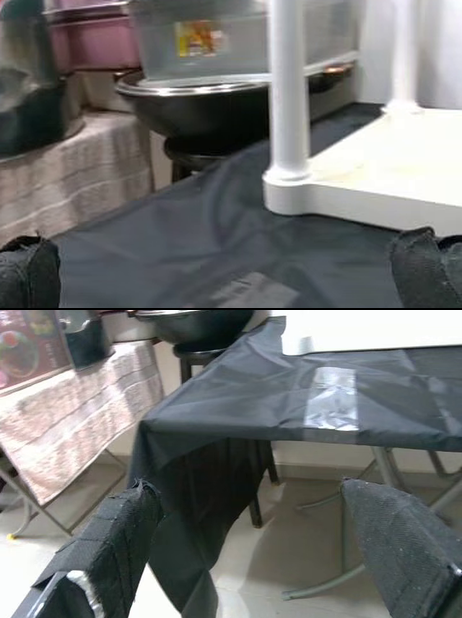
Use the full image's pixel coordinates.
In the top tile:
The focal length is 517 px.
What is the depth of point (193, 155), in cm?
85.2
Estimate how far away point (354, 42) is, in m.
0.93
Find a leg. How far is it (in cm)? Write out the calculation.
Location: (286, 34)
Edges: (268, 38), (303, 37)
Apparent span = √((303 - 268)² + (38 - 37)²) = 35 px
True span ≈ 3.2 cm
Depth = focal length × true span / apparent span = 517 × 3.2 / 35 = 47.3 cm
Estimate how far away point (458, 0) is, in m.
0.82
